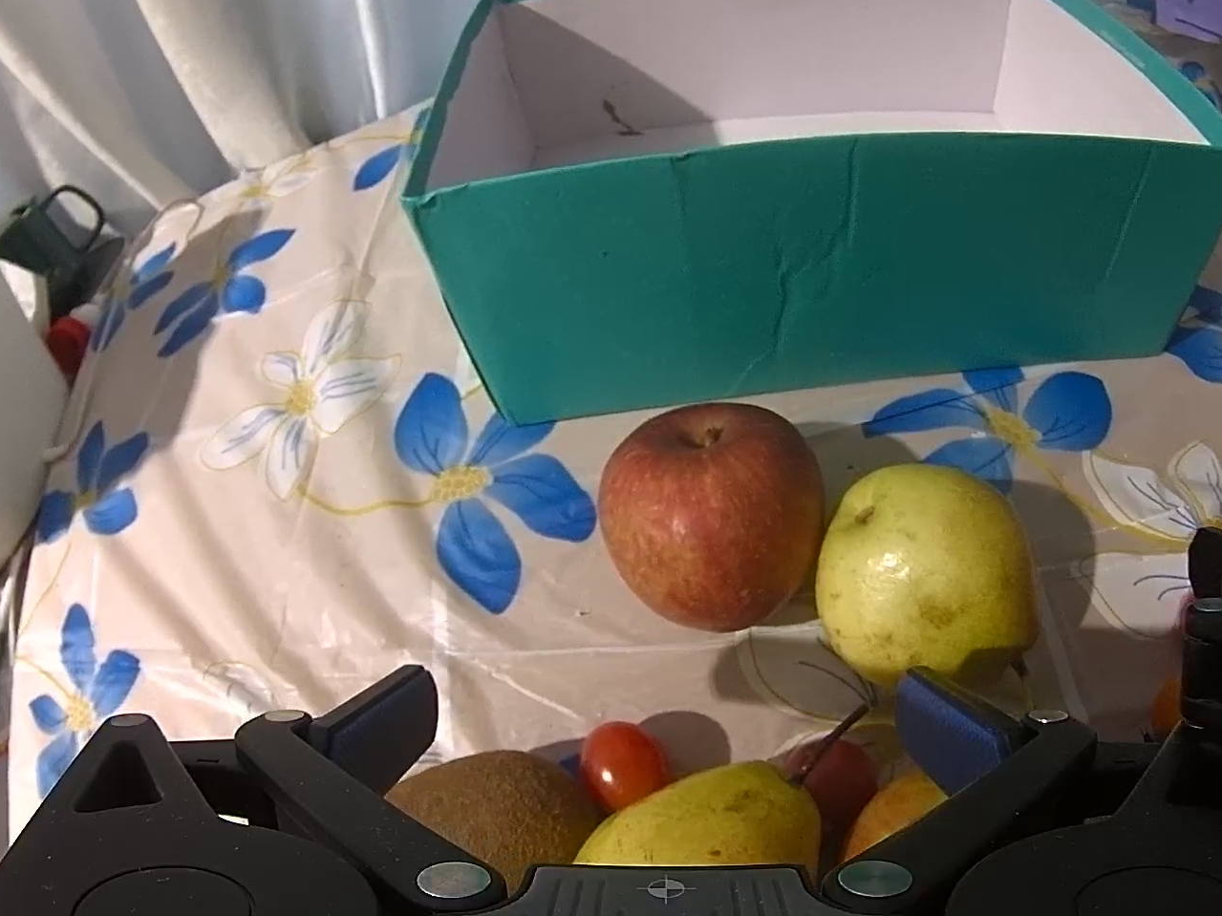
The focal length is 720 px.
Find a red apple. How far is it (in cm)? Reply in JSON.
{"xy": [709, 515], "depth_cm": 17.6}
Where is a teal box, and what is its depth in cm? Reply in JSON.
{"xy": [814, 289], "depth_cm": 21.7}
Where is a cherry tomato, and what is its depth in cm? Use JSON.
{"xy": [624, 753], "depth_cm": 18.4}
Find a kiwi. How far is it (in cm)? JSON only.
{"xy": [495, 801], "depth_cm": 16.7}
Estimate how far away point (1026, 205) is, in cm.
18.7
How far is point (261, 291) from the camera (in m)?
0.345
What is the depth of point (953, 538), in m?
0.164
